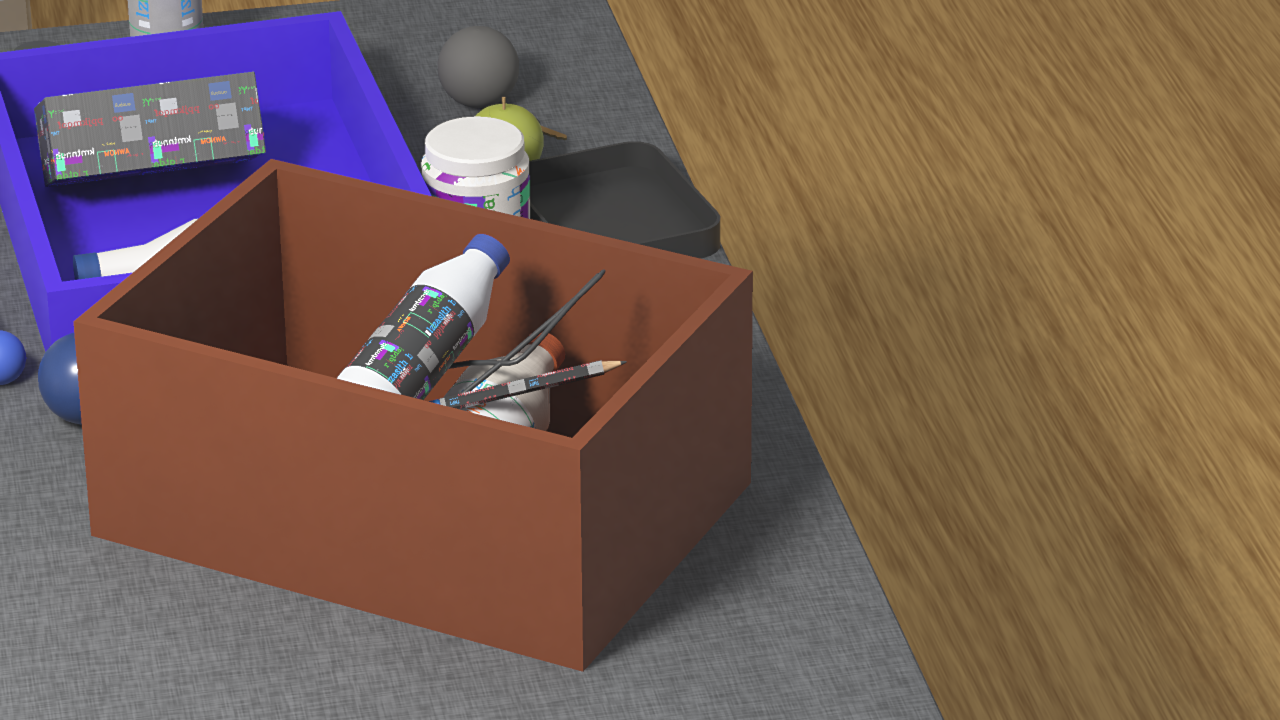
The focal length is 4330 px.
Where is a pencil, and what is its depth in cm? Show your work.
Position in the image: (529, 384)
Edge pixels: (444, 405), (626, 361)
Apparent size = √((626 - 444)² + (405 - 361)²) = 187 px
Physical size ≈ 12.6 cm
Depth = focal length × physical size / apparent size = 4330 × 12.6 / 187 = 291.8 cm
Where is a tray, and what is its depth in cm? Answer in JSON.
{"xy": [625, 198], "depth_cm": 339.4}
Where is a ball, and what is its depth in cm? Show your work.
Position in the image: (478, 66)
Edge pixels: (438, 67), (518, 67)
Apparent size = 518 - 438 = 80 px
Physical size ≈ 6.5 cm
Depth = focal length × physical size / apparent size = 4330 × 6.5 / 80 = 351.8 cm
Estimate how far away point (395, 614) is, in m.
2.88
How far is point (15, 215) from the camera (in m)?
3.28
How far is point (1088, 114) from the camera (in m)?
5.22
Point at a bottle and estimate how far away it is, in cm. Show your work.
Position in the image: (431, 323)
Edge pixels: (402, 297), (464, 347)
Apparent size = √((464 - 402)² + (347 - 297)²) = 80 px
Physical size ≈ 5.3 cm
Depth = focal length × physical size / apparent size = 4330 × 5.3 / 80 = 286.9 cm
